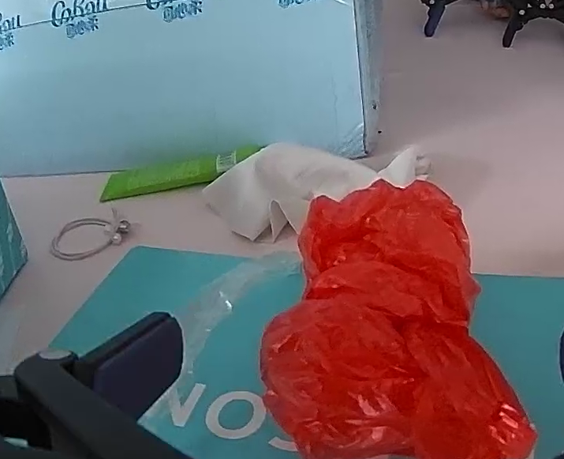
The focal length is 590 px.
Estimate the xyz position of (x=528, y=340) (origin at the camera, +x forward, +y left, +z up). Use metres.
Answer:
(0.214, -0.095, -0.045)

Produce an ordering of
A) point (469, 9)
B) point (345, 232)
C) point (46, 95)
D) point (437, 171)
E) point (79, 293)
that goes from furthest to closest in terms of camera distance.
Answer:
point (469, 9)
point (46, 95)
point (437, 171)
point (79, 293)
point (345, 232)

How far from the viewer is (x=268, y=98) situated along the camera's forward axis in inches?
16.34

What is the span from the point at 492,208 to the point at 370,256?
21.7cm

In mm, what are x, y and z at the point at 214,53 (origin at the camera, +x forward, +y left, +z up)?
(402, 50, 123)

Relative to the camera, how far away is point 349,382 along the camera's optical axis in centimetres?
13.5

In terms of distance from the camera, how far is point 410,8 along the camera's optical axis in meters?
0.82

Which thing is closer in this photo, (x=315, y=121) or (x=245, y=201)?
(x=245, y=201)

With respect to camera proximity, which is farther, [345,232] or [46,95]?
[46,95]

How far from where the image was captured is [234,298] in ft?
0.88

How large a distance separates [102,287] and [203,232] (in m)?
0.10

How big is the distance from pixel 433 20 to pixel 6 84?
511 millimetres

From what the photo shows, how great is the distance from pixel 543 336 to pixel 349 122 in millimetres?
241

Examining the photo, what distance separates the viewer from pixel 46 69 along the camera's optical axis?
1.431 ft

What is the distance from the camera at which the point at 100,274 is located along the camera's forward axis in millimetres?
358

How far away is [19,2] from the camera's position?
410 mm

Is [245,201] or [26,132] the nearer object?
[245,201]

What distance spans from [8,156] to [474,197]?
1.314 ft

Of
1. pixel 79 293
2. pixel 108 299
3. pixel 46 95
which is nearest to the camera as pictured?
pixel 108 299

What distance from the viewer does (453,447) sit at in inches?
4.80

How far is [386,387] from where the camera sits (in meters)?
0.13

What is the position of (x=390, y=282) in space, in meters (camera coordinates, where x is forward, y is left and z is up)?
(0.153, -0.028, -0.014)

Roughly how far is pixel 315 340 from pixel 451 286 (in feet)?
0.13
